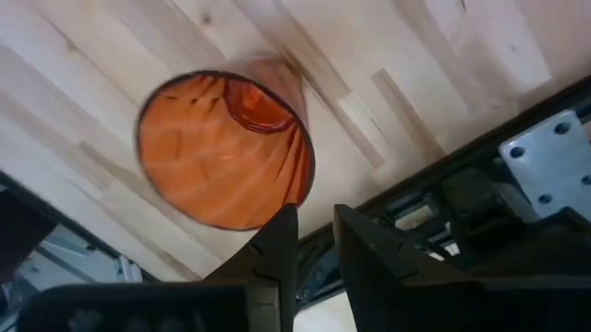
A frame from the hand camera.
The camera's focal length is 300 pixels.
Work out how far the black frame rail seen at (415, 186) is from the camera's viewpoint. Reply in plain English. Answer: Somewhere near 24.5 centimetres.
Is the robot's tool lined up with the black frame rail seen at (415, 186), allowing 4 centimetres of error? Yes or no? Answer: No
